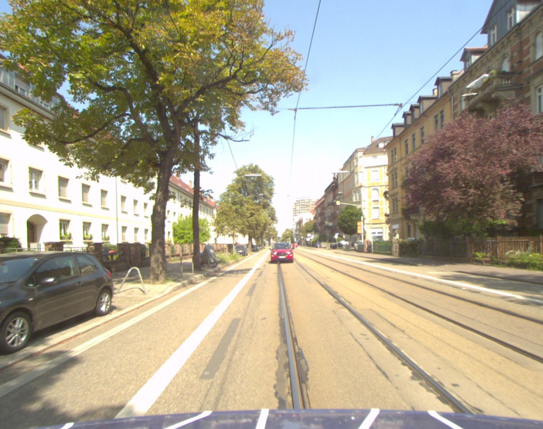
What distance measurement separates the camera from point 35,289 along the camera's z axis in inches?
210

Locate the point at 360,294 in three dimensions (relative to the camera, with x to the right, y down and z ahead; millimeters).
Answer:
(2507, 2268, 9043)

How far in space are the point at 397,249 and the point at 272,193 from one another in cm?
3144

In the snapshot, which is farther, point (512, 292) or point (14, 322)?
point (512, 292)

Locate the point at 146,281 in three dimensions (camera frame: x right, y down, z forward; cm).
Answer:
(-543, 293, 1382)

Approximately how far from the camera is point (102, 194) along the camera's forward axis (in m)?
28.3

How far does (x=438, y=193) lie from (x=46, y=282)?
2086cm

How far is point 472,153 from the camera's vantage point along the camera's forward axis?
57.4 ft

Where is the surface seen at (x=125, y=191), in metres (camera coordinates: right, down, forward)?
(-14.47, -2.15, 32.31)

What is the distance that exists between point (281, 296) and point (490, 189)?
48.0 feet

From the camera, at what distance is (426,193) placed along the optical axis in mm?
20926

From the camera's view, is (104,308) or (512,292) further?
(512,292)

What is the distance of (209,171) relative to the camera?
1550cm

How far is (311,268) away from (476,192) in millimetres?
9341

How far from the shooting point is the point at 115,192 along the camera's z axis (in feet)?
99.1

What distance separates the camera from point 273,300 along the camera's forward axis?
906 centimetres

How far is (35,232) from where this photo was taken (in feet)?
67.5

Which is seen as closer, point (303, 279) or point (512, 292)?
point (512, 292)

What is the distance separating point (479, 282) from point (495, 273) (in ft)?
11.1

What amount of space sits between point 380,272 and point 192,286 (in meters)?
8.32

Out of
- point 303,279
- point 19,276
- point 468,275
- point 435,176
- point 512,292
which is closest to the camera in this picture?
point 19,276

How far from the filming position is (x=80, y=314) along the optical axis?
676 cm

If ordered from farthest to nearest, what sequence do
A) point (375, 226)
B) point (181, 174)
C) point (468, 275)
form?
1. point (375, 226)
2. point (181, 174)
3. point (468, 275)
